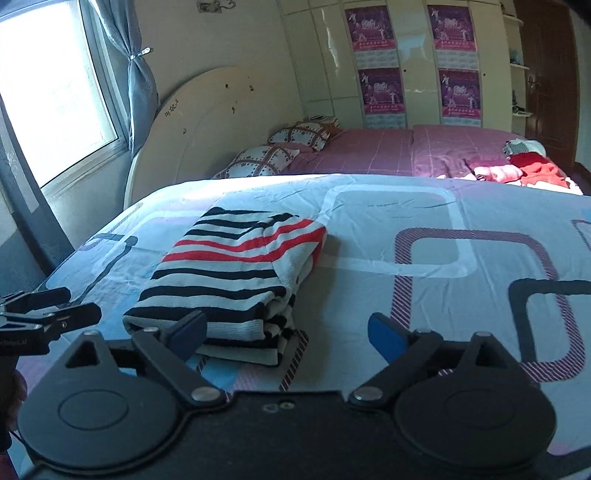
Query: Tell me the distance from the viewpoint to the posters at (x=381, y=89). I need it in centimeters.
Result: Roughly 212.5 centimeters
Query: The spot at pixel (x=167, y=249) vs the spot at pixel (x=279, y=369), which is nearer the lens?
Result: The spot at pixel (x=279, y=369)
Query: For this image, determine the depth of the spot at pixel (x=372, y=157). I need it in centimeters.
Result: Roughly 145.3 centimeters
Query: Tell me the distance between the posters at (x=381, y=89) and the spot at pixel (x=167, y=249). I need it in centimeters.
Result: Roughly 245.7 centimeters
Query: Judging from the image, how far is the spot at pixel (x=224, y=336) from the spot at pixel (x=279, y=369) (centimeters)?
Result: Roughly 6.4 centimeters
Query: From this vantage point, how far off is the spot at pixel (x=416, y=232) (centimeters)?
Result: Roughly 39.1 centimeters
